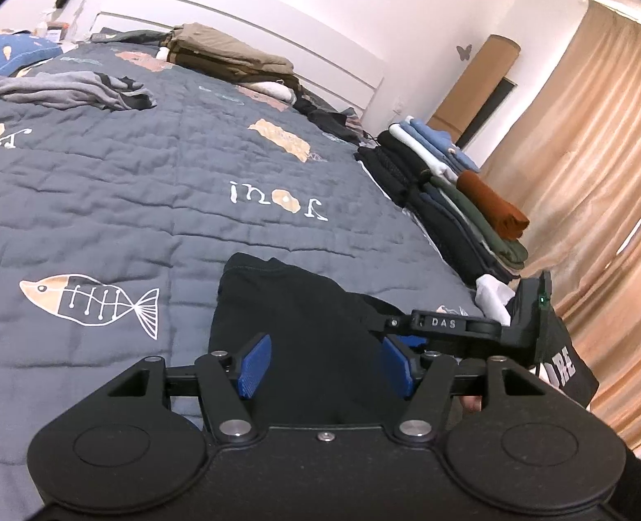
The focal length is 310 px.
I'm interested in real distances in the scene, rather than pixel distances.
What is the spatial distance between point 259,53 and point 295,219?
1113 mm

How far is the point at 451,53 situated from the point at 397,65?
0.495m

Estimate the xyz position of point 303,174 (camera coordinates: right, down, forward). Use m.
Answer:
(-0.040, -0.198, 0.695)

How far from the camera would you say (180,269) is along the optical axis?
29.7cm

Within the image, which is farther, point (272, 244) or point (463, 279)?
point (463, 279)

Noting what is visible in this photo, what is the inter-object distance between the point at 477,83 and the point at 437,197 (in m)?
1.516

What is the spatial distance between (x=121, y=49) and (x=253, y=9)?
27.64 inches

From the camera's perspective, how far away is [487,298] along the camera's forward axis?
2.070ft

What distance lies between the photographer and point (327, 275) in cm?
44.2

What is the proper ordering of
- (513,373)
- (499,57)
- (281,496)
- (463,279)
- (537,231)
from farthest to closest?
(499,57) > (537,231) > (463,279) > (513,373) > (281,496)

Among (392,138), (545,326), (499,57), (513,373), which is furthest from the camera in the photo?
(499,57)

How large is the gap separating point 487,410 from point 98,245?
0.328m

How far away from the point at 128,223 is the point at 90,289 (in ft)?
0.341

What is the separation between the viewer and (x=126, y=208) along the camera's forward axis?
12.06 inches

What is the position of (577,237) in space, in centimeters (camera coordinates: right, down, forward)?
(122.1, -11.7, 108.1)

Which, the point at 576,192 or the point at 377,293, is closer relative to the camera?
the point at 377,293

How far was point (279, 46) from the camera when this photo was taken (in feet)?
4.413

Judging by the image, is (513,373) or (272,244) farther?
(272,244)

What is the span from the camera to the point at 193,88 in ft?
2.701

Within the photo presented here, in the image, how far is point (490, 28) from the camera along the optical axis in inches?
62.96

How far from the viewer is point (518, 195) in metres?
1.431

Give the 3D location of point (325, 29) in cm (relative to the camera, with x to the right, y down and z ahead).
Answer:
(1.7, -128.6, 136.5)

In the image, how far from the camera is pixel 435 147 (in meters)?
0.869
